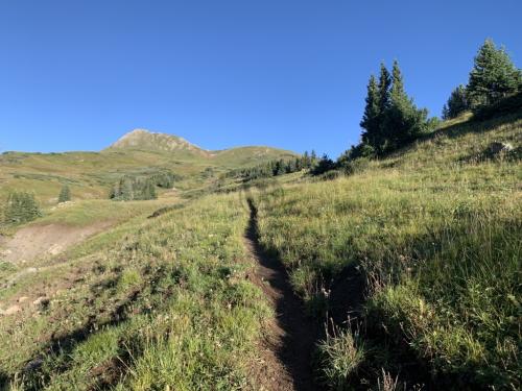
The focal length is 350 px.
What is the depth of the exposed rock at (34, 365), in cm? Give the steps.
Edges: (23, 368), (42, 364)
True span: about 34.3 cm
Apparent span = sqrt((42 - 23)^2 + (368 - 364)^2) = 19 px
Depth = focal length * true span / apparent span = 350 * 34.3 / 19 = 631.8 cm
